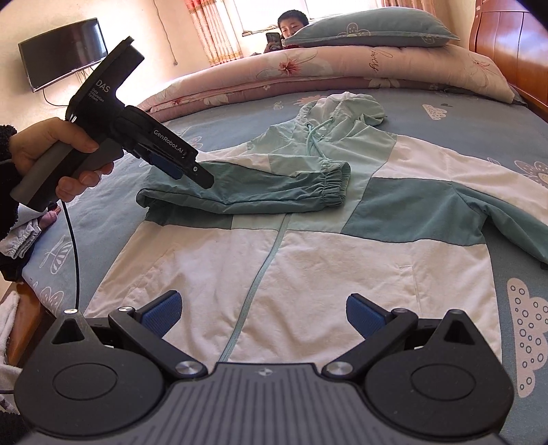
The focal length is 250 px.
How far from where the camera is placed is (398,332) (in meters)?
0.068

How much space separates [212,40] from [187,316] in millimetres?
2852

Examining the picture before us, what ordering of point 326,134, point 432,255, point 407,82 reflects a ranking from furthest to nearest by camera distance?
point 407,82
point 326,134
point 432,255

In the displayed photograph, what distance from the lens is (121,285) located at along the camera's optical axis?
335mm

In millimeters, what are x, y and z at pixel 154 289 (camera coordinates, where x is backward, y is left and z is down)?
(-314, 147, 72)

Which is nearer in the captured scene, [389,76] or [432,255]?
[432,255]

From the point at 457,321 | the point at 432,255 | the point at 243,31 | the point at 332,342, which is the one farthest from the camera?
the point at 243,31

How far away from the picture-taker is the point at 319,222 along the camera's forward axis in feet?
1.045

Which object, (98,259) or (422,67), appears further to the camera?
(422,67)

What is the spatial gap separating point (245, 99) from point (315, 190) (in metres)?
0.872

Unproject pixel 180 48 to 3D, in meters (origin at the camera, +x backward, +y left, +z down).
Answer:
(-2.116, 0.920, -2.040)

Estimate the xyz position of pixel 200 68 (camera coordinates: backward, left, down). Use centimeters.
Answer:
(-239.3, 72.9, -190.5)

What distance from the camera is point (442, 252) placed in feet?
0.759

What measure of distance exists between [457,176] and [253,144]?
424mm

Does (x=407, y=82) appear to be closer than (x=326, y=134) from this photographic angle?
No

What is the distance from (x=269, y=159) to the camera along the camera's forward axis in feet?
1.359

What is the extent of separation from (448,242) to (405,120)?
1.363 ft

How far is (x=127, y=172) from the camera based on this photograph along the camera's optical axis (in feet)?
2.374

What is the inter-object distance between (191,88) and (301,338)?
122.5 cm

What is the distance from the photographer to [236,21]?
6.448ft

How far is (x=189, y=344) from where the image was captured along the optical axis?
24.2cm

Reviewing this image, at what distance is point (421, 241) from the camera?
0.250 meters

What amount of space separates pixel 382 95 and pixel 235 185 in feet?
2.199
